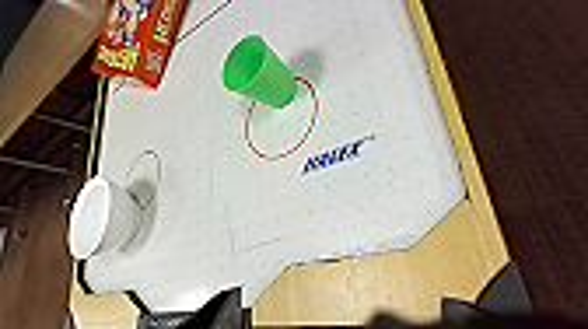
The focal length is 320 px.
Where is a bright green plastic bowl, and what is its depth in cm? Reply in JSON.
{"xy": [257, 78], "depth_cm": 36.8}
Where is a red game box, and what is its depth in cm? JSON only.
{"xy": [134, 43], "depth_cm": 65.8}
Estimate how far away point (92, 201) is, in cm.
59.9
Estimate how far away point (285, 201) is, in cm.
39.9
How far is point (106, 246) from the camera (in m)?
0.535
